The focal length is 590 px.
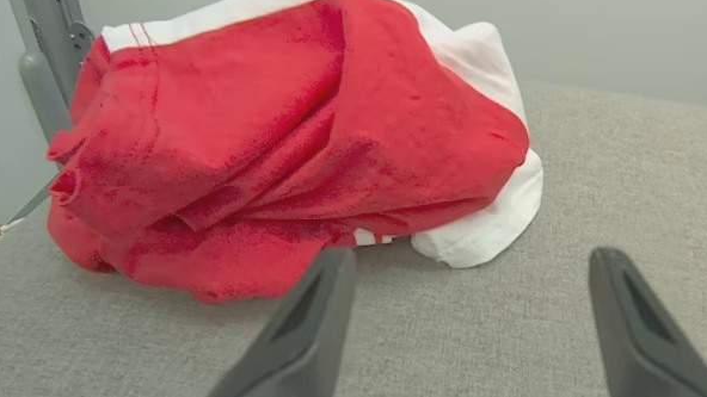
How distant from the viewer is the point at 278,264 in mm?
253

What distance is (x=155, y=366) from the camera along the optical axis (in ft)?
0.83

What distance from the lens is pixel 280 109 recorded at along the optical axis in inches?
9.60

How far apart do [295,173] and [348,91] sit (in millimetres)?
40

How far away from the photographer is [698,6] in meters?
0.67

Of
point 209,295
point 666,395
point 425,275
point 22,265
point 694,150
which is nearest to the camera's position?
point 666,395

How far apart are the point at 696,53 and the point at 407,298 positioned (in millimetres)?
639

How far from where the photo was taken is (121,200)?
20.9 centimetres

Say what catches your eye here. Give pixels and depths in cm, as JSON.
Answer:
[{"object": "garment", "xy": [275, 146], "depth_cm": 24.4}]

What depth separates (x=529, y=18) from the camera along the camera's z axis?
0.74m

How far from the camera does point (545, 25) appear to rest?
2.424ft

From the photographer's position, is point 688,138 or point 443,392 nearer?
point 443,392

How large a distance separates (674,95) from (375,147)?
66.7 cm

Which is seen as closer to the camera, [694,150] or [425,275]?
[425,275]

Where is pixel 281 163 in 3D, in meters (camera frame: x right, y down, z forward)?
(-0.027, -0.013, 0.240)

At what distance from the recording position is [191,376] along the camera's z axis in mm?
248

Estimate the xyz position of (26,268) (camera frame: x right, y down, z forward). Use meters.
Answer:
(-0.160, 0.036, 0.316)
